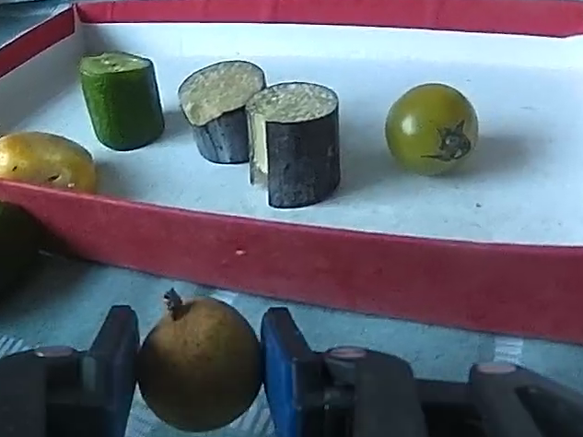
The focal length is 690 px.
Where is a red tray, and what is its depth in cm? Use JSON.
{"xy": [526, 248], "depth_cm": 15.6}
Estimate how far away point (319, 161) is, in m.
0.243
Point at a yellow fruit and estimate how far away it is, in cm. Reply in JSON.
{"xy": [50, 160], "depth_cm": 26.5}
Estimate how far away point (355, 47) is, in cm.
34.8
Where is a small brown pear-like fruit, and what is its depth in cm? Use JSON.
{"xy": [199, 368], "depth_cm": 12.0}
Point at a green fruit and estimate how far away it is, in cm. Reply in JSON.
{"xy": [434, 123], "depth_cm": 23.3}
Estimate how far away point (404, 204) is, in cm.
23.8
